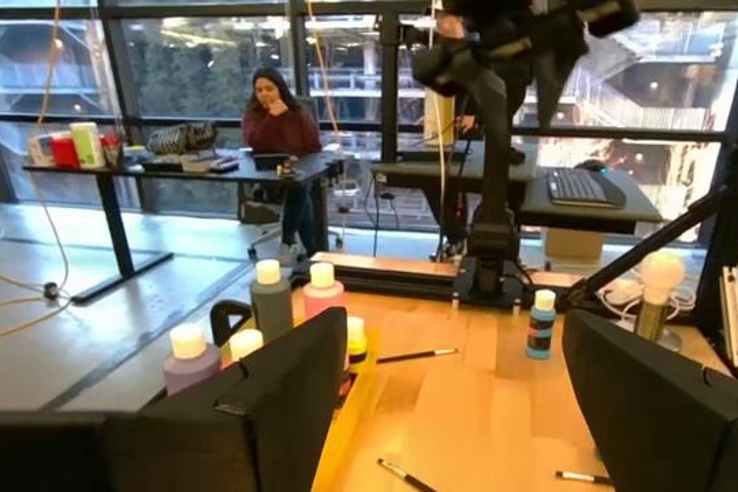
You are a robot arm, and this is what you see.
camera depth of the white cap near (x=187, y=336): 38.9 centimeters
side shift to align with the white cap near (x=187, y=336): Left 21.0 centimeters
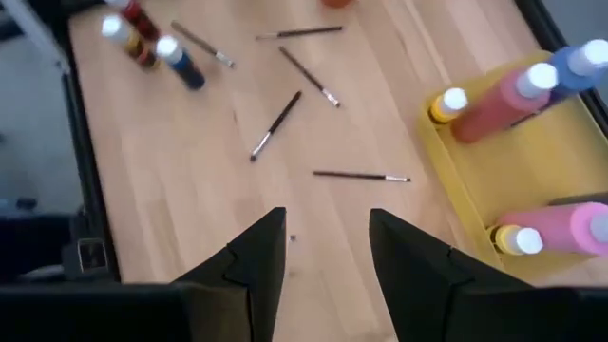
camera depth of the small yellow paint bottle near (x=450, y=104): 35.9 centimeters
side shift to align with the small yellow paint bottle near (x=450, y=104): Right 16.2 centimeters
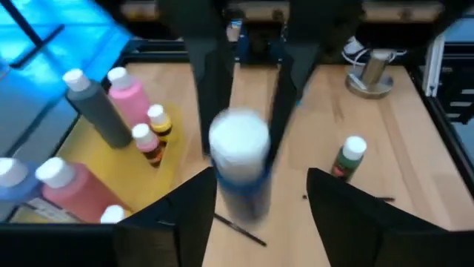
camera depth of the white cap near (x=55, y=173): 25.0 centimeters
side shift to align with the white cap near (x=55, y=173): Left 20.5 centimeters
